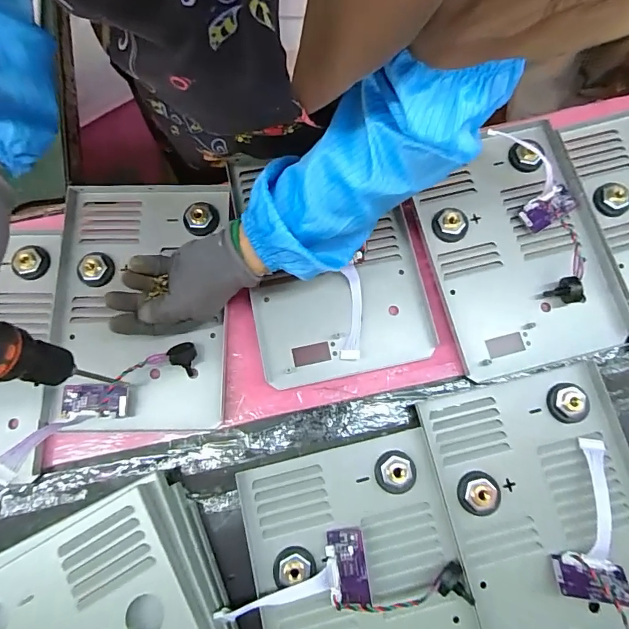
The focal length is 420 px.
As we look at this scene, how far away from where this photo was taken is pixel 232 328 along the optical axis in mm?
453

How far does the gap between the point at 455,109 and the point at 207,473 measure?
37.9 cm

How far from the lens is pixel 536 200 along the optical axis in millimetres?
449

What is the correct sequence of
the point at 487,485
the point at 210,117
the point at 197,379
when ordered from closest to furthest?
the point at 210,117 → the point at 487,485 → the point at 197,379

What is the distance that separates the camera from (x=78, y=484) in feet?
1.361

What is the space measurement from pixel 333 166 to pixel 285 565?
341 mm

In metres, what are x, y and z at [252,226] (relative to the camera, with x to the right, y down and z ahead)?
(-0.053, -0.076, 0.362)

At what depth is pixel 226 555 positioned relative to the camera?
397 mm

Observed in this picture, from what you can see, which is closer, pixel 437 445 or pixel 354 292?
pixel 437 445

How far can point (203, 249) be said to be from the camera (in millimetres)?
389

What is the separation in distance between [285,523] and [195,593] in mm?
90

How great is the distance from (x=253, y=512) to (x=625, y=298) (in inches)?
16.99

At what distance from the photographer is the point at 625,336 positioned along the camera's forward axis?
444mm

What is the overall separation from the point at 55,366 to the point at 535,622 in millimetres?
460

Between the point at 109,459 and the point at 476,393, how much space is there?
37.5 cm

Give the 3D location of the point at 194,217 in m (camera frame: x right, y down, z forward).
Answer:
(-0.132, -0.107, 0.463)

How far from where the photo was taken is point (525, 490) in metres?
0.397

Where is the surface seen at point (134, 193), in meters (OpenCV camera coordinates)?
(-0.207, -0.139, 0.483)

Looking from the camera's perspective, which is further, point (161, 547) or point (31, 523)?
point (31, 523)

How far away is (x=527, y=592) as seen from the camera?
383 mm

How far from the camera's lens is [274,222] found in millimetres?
338

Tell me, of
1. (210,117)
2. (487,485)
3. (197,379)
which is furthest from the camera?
(197,379)

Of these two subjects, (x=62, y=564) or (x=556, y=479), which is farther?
(x=556, y=479)
